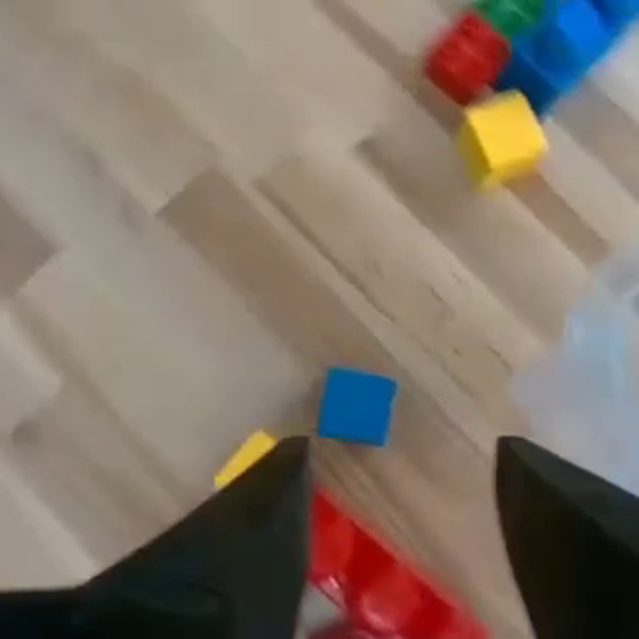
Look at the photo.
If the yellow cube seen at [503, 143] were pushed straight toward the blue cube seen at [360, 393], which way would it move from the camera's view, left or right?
left
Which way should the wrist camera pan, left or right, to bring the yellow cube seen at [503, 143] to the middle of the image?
right
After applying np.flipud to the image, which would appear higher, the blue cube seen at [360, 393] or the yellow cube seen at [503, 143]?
the blue cube
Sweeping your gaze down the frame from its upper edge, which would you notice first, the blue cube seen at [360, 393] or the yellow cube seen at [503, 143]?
the yellow cube
